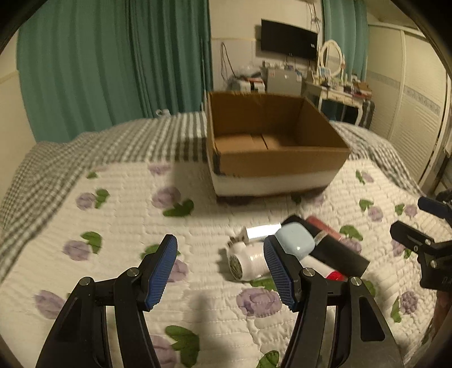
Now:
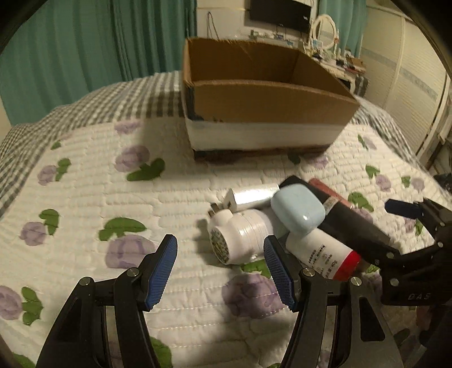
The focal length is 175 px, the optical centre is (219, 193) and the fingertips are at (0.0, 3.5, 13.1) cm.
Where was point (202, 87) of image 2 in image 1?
[226, 154]
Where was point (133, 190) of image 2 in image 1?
[169, 223]
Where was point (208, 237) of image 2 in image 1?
[227, 261]
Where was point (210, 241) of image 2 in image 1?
[229, 264]
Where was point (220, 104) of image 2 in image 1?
[238, 166]
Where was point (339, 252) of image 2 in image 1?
[326, 273]
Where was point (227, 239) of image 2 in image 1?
[241, 262]
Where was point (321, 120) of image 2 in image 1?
[316, 169]
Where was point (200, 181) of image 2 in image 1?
[221, 219]
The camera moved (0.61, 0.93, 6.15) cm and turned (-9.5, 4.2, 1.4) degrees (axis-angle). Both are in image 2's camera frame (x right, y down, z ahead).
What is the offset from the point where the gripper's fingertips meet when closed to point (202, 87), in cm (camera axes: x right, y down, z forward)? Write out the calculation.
In image 1: (226, 154)
Lens distortion: too large to triangulate
Estimated depth ≈ 11.8 cm
Right of the camera ≈ -1.3 cm
Down from the camera ≈ -8.4 cm
From the fingertips = (right, down, depth) - fingertips = (-1.3, -8.4, 11.8) - (0.0, 3.5, 13.1) = (-1.3, -11.9, -1.3) cm
Between the fingers? no
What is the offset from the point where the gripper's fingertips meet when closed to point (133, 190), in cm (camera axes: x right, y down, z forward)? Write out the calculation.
In image 1: (169, 223)
Lens distortion: too large to triangulate
Estimated depth ≈ 17.8 cm
Right of the camera ≈ -9.5 cm
Down from the camera ≈ -0.4 cm
From the fingertips = (right, down, depth) - fingertips = (-9.5, -0.4, 17.8) - (0.0, 3.5, 13.1) = (-9.5, -3.9, 4.7) cm
Between the fingers? no
